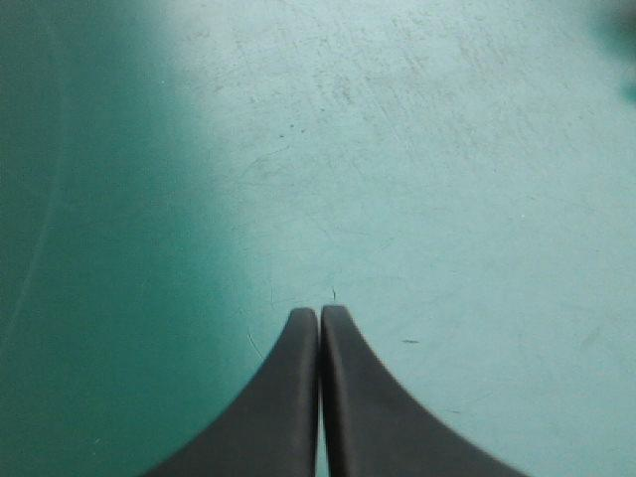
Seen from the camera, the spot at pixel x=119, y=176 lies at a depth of 14in.
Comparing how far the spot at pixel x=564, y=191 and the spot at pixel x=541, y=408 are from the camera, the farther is the spot at pixel x=564, y=191.
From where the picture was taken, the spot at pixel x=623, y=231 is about 13in away.
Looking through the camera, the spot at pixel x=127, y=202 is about 13in away.
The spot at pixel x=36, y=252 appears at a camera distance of 12in.
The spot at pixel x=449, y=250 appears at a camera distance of 12in.
